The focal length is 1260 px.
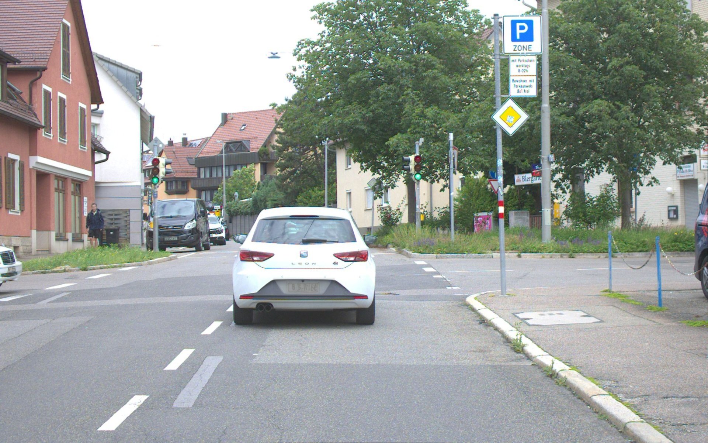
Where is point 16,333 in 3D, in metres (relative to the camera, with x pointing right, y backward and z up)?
(-3.99, -15.06, -1.38)

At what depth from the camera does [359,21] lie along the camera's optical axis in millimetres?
48290

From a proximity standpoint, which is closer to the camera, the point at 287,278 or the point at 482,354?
the point at 482,354

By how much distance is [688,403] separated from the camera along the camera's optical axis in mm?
9146

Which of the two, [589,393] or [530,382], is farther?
[530,382]

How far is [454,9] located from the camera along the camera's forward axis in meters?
47.8

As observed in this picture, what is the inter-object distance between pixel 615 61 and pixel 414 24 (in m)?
11.5

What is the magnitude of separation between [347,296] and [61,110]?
2960 cm

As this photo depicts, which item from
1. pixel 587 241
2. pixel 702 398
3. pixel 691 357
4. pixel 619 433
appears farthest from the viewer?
pixel 587 241

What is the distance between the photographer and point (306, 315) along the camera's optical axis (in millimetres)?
14618

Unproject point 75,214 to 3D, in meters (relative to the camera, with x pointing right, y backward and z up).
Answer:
(-9.80, -44.82, 0.09)

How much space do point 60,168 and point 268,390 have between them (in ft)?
109

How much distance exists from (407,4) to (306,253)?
3407 cm

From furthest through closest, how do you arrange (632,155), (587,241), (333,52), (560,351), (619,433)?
(333,52), (632,155), (587,241), (560,351), (619,433)

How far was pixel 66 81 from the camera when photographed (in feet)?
140

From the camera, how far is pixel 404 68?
4532cm

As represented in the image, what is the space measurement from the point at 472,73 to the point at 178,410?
4055 centimetres

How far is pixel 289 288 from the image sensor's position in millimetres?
13981

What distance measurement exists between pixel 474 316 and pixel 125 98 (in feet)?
148

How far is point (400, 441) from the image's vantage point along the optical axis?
8.17 meters

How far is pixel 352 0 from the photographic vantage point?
154ft

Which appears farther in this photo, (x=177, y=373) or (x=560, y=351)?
(x=560, y=351)

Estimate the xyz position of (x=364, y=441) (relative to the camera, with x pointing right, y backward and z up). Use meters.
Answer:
(0.08, -8.09, -1.43)
